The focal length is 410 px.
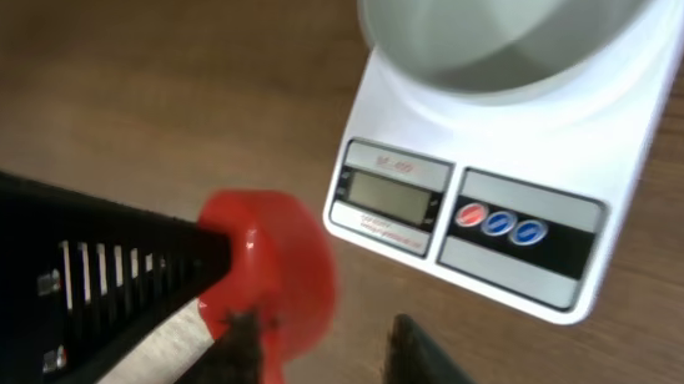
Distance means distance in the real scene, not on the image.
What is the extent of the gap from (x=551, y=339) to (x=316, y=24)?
0.262 meters

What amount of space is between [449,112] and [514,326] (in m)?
0.118

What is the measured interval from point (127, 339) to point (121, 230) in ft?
0.111

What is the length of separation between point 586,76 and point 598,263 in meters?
0.086

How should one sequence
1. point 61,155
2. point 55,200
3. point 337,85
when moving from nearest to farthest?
point 55,200, point 337,85, point 61,155

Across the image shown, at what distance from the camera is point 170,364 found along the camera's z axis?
327 mm

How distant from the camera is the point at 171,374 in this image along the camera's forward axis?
1.065 feet

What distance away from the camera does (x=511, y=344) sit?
218 mm

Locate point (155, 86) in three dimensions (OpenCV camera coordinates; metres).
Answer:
(-0.184, -0.104, 0.391)

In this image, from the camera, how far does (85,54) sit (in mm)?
463

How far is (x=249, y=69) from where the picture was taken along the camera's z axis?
33.6 centimetres

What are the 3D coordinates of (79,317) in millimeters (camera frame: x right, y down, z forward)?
(-77, 37, 116)

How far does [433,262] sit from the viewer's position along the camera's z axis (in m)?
0.227

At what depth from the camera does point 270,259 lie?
0.443 ft

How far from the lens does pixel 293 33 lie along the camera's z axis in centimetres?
32.0

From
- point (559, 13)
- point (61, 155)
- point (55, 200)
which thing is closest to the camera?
point (55, 200)

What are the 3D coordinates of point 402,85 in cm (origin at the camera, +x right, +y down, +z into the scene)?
(3.4, -6.1, 23.1)

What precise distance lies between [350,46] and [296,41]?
0.051 meters

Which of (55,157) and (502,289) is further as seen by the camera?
(55,157)

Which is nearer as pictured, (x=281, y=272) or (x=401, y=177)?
(x=281, y=272)

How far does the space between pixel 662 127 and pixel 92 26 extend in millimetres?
550

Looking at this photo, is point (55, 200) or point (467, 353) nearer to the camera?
point (55, 200)

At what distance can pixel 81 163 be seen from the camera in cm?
43.1
